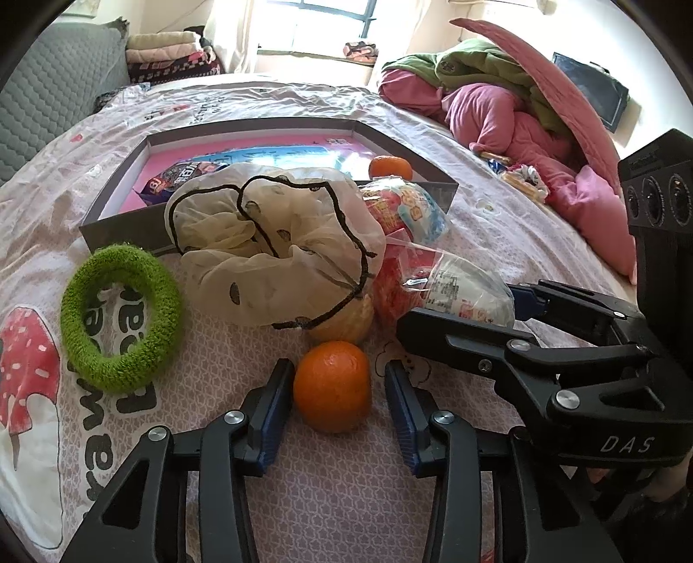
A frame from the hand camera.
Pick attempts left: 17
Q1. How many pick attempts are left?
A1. 17 attempts

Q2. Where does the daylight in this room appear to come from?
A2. It comes from the bright window at the back of the room.

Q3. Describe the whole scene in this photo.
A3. A black gripper reaches over a bed with a patterned sheet, where an orange fruit, a fuzzy green ring, a sheer cream scrunchie and some wrapped items lie near a shallow tray. Pink and green bedding is heaped on the right side of the bed. A window and a stack of folded fabric are in the background.

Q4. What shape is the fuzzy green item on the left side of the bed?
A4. A ring

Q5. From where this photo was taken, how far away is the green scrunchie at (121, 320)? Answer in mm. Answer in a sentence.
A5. That's 103 millimetres.

